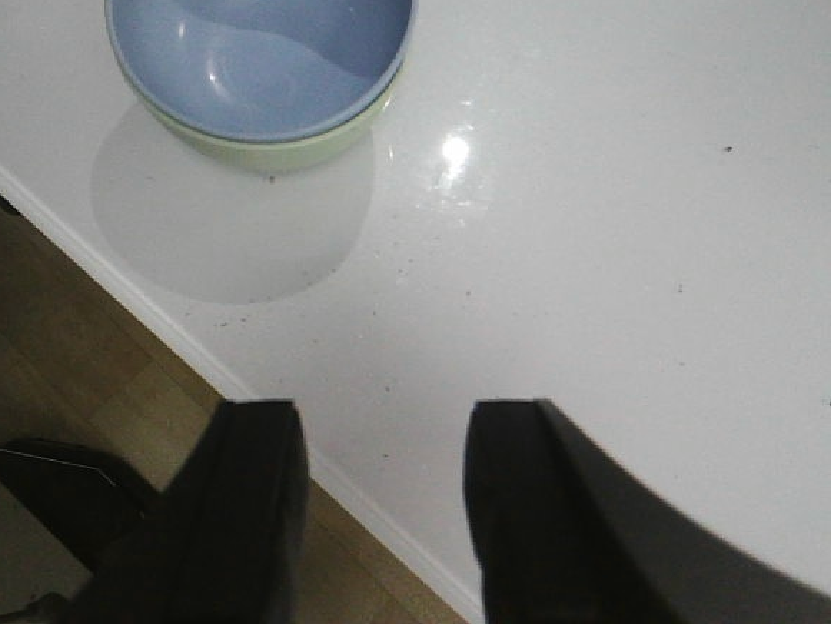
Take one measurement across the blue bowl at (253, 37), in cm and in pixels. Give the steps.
True size ≈ 12.8 cm
Edge pixels: (110, 40), (406, 40)
Apparent size = 406 − 110 = 296 px
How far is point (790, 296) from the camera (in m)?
0.353
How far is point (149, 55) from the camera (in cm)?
33.3
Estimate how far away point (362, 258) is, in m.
0.344
